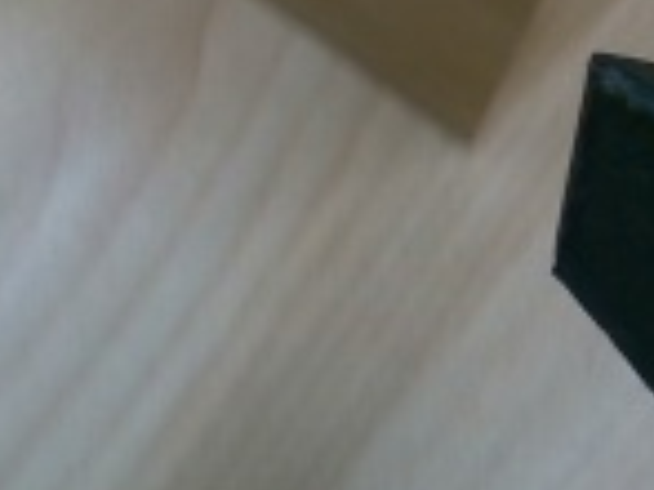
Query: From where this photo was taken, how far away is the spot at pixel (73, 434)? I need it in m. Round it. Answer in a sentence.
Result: The z-distance from the camera to the spot at pixel (73, 434) is 0.15 m.
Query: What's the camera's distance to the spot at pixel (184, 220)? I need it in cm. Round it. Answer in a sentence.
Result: The camera is separated from the spot at pixel (184, 220) by 17 cm.
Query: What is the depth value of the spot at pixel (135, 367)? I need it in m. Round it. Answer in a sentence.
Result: The camera sees the spot at pixel (135, 367) at a depth of 0.16 m.
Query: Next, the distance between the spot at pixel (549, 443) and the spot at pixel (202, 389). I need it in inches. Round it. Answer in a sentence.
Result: The distance separating the spot at pixel (549, 443) and the spot at pixel (202, 389) is roughly 2 in.
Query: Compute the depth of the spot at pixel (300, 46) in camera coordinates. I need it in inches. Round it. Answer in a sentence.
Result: The spot at pixel (300, 46) appears at a camera distance of 7 in.
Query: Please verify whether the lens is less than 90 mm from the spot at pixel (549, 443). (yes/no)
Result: No.
